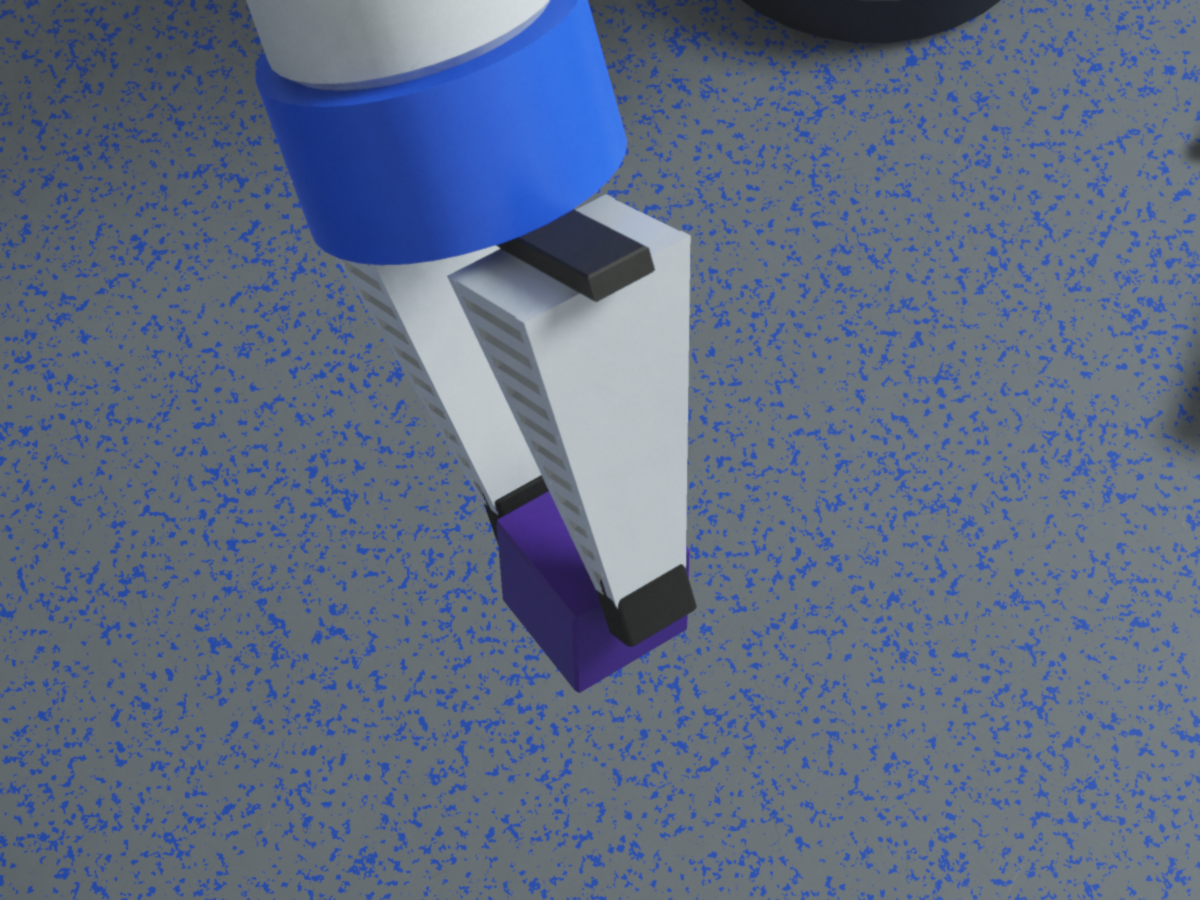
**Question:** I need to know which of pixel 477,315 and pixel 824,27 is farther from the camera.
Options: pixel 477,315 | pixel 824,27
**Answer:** pixel 824,27

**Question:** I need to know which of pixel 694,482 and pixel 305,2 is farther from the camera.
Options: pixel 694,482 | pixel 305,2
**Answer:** pixel 694,482

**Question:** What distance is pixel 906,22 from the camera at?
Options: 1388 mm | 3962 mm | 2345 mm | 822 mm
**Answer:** 822 mm

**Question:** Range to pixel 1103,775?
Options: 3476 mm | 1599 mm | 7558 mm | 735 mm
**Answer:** 735 mm

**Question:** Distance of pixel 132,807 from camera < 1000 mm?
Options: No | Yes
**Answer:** Yes

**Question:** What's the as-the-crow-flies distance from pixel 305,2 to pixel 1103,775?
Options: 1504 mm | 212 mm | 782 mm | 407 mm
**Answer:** 407 mm

